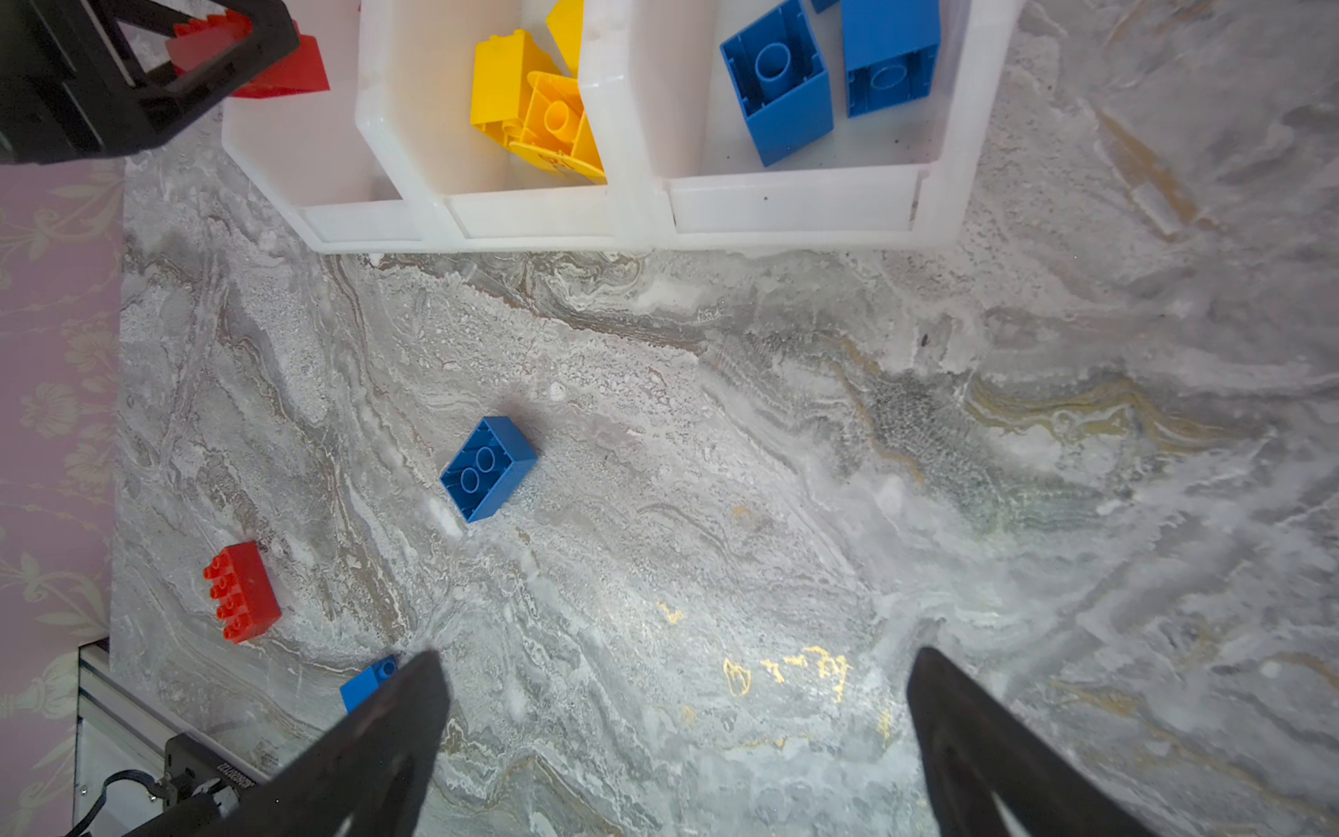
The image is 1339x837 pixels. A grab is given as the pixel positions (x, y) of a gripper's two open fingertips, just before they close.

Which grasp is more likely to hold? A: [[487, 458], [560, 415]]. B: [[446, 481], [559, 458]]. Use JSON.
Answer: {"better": "B", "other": "finger_hits_object"}

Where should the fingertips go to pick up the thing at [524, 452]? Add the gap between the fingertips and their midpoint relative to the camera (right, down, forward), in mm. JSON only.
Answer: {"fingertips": [[494, 387], [511, 548]], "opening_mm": 88, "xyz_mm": [-100, 32, 273]}

